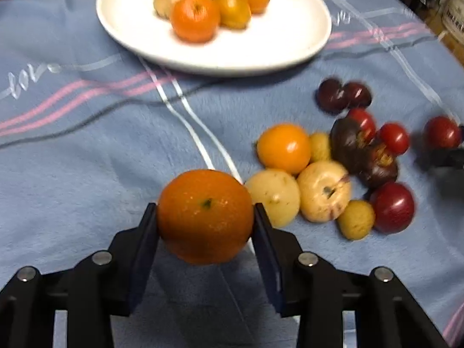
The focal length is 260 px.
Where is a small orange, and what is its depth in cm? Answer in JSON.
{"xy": [205, 209], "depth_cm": 9.9}
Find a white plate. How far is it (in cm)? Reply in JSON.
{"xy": [295, 26], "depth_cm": 26.3}
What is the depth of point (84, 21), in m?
0.256
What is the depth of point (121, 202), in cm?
16.2
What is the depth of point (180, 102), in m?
0.208
